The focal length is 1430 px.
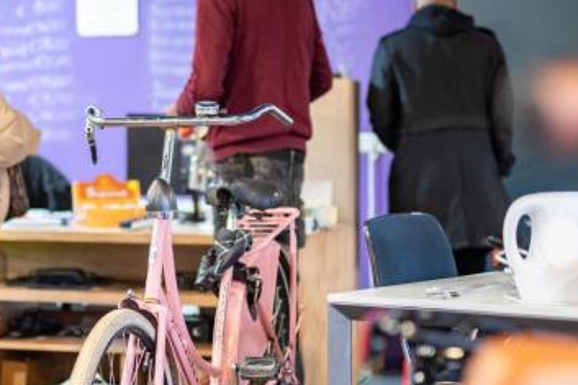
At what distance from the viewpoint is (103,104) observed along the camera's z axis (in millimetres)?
7397

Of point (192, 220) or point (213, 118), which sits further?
point (192, 220)

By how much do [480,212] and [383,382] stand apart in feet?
3.92

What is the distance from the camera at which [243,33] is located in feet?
14.0

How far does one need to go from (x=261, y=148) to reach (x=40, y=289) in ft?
3.59

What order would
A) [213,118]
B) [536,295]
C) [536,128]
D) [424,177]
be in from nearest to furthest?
[536,128], [536,295], [213,118], [424,177]

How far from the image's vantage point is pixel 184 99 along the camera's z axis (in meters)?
4.17

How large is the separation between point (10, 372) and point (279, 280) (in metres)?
1.32

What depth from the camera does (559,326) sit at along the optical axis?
2.71 meters

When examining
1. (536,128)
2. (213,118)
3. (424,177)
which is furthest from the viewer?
(424,177)

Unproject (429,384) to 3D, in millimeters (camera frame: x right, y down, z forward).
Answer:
(192, 262, 1971)

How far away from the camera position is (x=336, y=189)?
5.17 m

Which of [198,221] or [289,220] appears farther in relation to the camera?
[198,221]

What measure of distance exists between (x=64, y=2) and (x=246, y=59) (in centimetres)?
336

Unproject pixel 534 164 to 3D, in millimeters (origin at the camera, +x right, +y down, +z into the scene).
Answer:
(1139, -129, 6764)

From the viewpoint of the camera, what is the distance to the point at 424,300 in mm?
2860

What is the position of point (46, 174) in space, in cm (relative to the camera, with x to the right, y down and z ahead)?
(-110, -8, 647)

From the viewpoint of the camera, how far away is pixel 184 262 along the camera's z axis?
5.03 m

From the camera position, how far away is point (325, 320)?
4931 mm

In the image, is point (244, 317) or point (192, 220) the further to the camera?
point (192, 220)

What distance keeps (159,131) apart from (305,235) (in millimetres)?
1636

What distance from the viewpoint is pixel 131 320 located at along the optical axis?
2.97 meters

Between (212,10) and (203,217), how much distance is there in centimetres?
121
